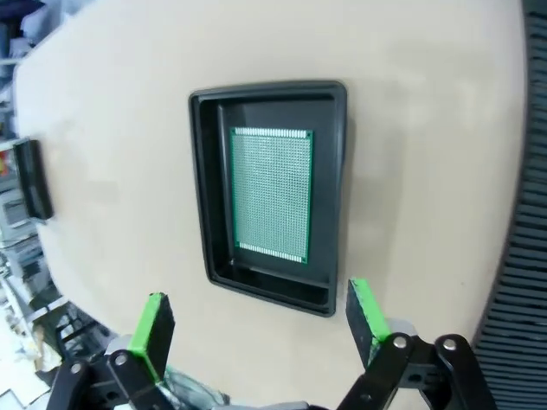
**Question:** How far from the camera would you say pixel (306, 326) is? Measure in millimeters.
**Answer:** 311 millimeters

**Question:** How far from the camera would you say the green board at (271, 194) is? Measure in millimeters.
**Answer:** 281 millimeters

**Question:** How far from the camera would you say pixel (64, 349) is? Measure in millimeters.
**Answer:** 2261 millimeters

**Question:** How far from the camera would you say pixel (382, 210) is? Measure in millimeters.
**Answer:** 240 millimeters

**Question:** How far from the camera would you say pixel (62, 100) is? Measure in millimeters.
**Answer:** 419 millimeters

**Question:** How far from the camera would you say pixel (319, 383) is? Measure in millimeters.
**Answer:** 328 millimeters

